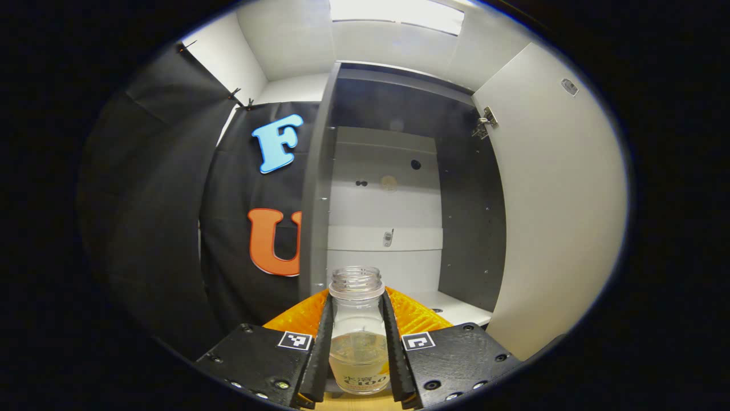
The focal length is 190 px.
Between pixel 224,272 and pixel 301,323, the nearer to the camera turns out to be pixel 301,323.
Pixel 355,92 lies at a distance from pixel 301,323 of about 460mm.
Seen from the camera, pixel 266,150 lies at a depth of 701mm.
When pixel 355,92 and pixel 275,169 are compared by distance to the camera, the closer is pixel 355,92.
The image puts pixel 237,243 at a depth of 583mm.
